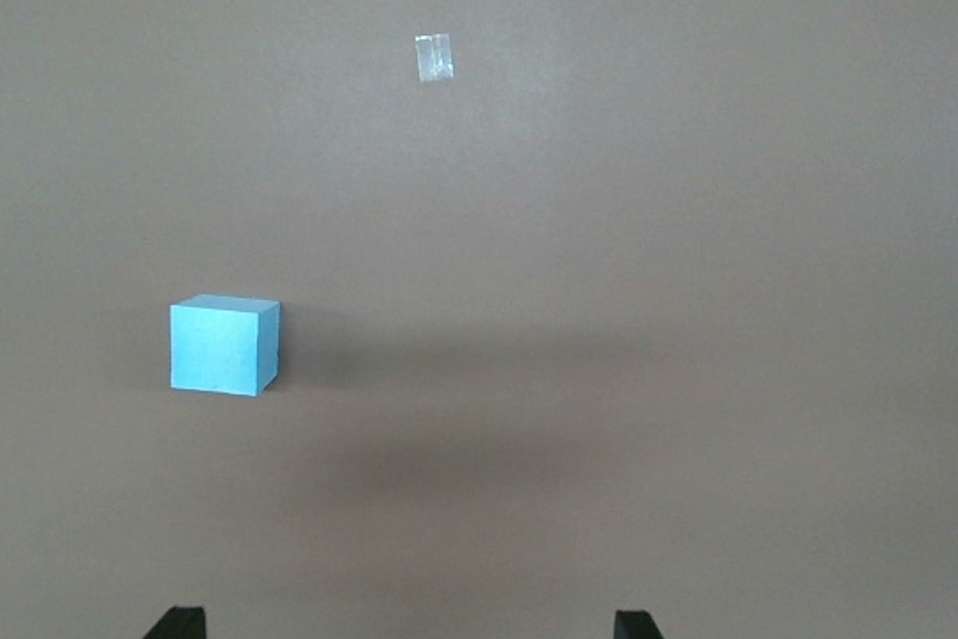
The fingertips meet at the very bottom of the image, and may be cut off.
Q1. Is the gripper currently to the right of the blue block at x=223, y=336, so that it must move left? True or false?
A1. True

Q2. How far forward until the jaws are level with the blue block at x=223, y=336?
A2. 31.9 centimeters

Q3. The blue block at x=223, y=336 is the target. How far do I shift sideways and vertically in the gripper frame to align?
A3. Left: 15.2 centimeters / up: 5.3 centimeters

